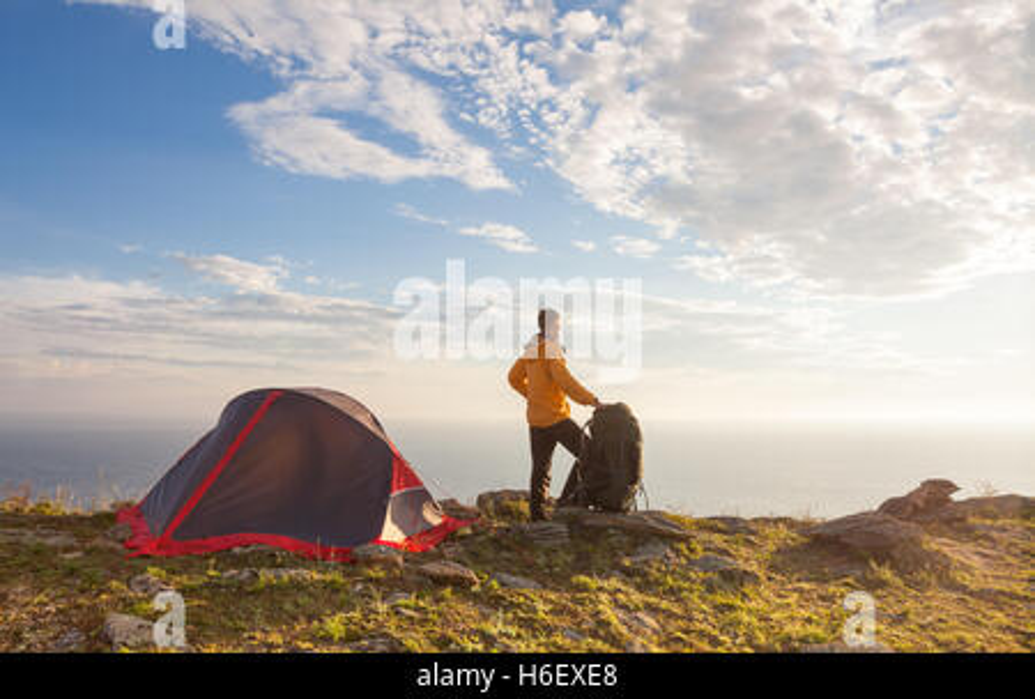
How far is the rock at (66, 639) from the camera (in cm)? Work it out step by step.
Endpoints: (51, 645), (86, 642)
Physical size ≈ 29.6 cm
Apparent size = √((86 − 51)² + (645 − 642)²) = 35 px
Focal length ≈ 580 px
Distance = focal length × physical size / apparent size = 580 × 29.6 / 35 = 490.5 cm
